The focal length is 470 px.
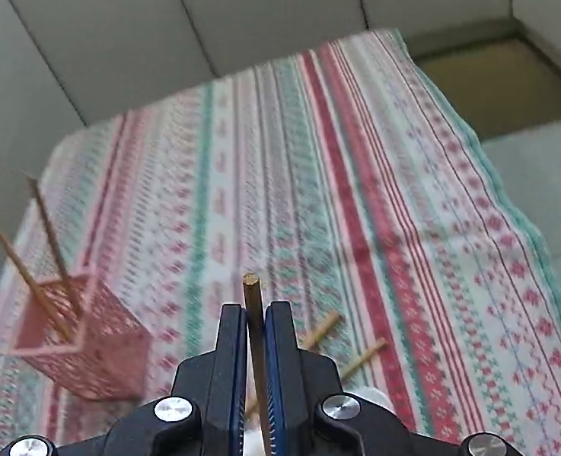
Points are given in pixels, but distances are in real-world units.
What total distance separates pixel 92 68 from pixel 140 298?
88.1 centimetres

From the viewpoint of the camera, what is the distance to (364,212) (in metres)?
0.458

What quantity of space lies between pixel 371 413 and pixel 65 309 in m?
0.380

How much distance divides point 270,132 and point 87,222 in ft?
0.882

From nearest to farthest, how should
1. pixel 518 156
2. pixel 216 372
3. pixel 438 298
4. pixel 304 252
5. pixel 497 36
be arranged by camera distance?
pixel 216 372
pixel 438 298
pixel 304 252
pixel 518 156
pixel 497 36

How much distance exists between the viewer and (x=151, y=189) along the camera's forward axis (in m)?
0.587

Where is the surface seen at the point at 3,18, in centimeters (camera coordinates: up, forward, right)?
(49.6, 90.3, -66.5)

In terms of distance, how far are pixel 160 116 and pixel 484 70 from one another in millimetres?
830

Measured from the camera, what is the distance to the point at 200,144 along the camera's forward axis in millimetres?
622

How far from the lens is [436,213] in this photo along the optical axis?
422mm

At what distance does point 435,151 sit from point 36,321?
425mm

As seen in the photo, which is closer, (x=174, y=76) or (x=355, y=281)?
(x=355, y=281)

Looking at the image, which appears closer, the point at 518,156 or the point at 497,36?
the point at 518,156

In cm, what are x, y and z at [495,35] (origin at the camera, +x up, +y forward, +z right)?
(51.6, 111.3, 59.9)

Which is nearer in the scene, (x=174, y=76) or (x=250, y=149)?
(x=250, y=149)

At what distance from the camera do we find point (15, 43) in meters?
0.946

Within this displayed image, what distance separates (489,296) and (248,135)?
37.1 cm

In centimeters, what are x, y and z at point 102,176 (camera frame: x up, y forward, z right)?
(7.3, 64.4, -25.8)

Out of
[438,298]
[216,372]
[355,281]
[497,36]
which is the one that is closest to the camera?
[216,372]

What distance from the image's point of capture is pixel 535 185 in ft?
2.619

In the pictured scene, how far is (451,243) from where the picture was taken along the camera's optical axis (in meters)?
0.396

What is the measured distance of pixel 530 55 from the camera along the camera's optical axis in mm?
1057

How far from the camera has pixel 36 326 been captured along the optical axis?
35.5cm
